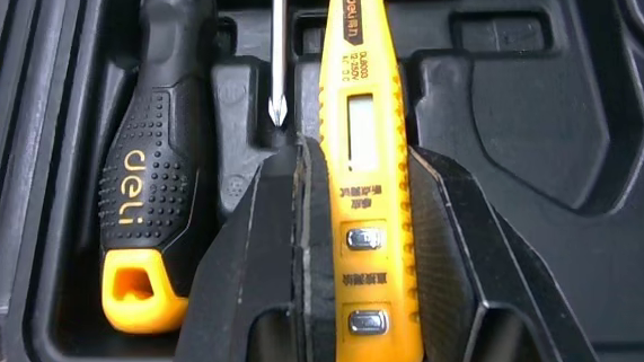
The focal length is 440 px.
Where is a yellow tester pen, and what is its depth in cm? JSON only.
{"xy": [361, 125], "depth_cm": 9.6}
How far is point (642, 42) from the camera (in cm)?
10.3
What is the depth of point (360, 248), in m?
0.09
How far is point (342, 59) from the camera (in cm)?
10.2
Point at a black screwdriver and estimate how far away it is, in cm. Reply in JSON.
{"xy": [151, 194], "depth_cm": 9.2}
